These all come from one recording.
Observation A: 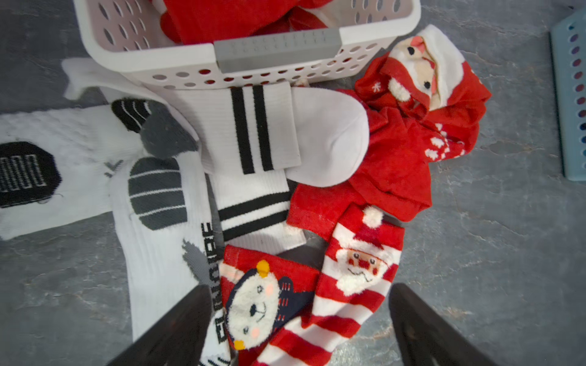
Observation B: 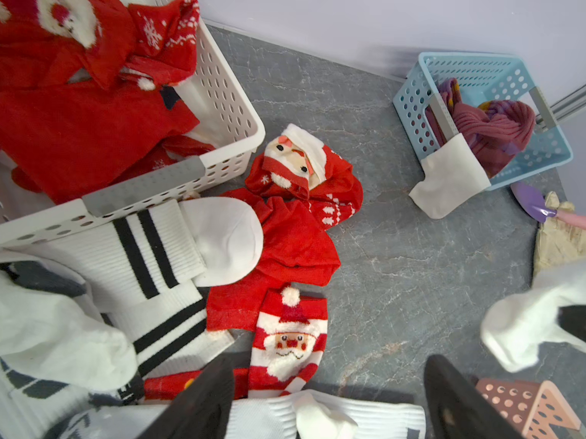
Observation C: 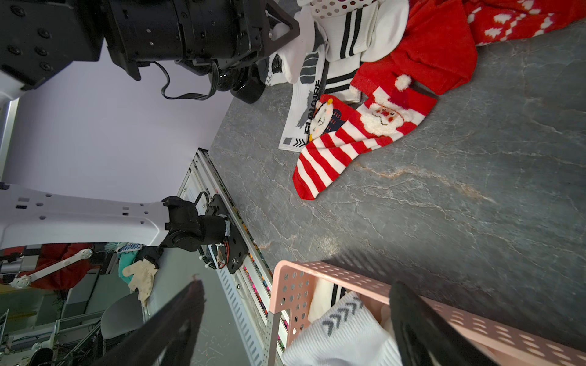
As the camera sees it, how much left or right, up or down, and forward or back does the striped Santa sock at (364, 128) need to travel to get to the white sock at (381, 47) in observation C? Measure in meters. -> 0.018 metres to the right / 0.102 metres up / 0.013 metres back
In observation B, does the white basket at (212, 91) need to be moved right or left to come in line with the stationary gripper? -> right
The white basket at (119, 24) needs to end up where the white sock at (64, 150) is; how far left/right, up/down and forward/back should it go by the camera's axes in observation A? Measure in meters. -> 0.068 metres to the left / 0.074 metres down / 0.028 metres forward
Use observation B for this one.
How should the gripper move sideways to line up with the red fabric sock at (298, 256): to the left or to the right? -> left
